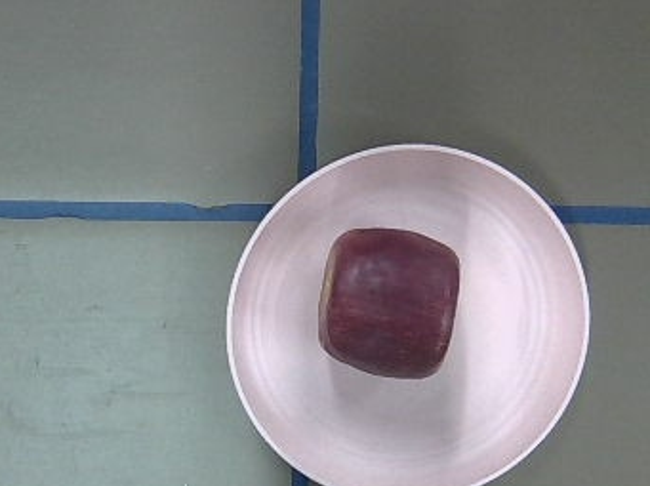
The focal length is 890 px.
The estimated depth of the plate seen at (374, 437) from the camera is 50.5 centimeters.
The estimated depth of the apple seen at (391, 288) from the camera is 41.9 centimeters.
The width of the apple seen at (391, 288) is 6.3 centimeters.
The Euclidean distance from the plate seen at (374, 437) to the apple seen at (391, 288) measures 11.8 centimeters.
